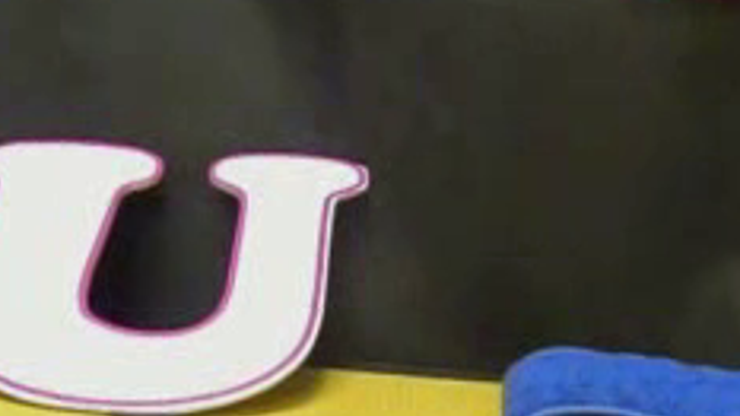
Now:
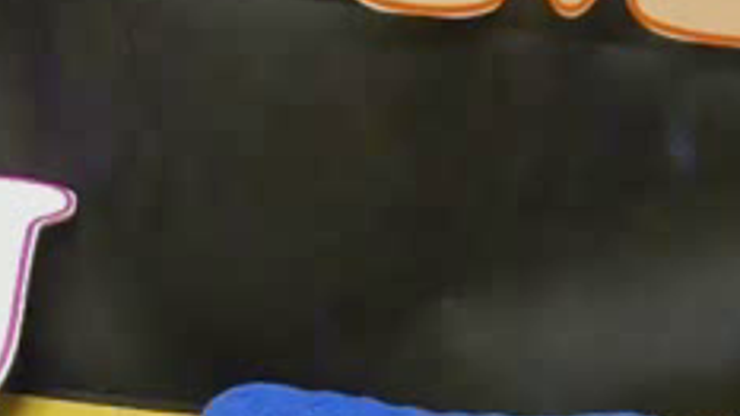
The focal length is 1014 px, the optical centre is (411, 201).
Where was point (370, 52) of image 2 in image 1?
[654, 20]
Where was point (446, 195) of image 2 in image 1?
[739, 158]
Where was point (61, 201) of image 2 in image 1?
[355, 176]
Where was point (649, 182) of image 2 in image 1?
out of view
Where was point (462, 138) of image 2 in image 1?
out of view
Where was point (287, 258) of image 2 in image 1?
[585, 226]
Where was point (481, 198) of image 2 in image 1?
out of view
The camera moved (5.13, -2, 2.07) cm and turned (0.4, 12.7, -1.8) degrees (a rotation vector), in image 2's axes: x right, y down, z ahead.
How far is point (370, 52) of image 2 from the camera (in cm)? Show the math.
Match in image 1: (654, 20)
Lens distortion: too large to triangulate
Estimated depth ≈ 70.1 cm
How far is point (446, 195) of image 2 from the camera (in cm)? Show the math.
Match in image 1: (739, 158)
Lens distortion: too large to triangulate
Estimated depth ≈ 71.6 cm
